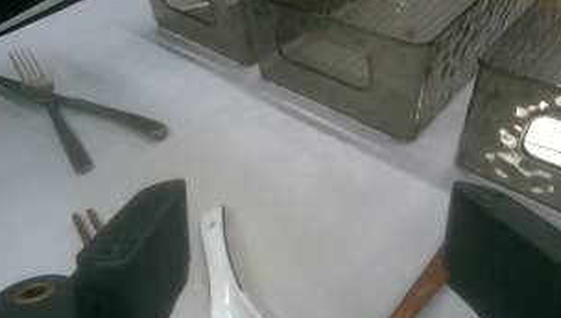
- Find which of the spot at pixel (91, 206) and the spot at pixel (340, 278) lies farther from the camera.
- The spot at pixel (91, 206) is more distant.
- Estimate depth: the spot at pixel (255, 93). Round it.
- Looks like 34cm.
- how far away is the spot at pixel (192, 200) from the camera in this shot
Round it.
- I'd say 27cm.
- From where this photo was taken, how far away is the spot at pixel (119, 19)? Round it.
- Its depth is about 47cm.
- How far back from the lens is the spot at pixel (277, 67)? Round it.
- Around 33cm.
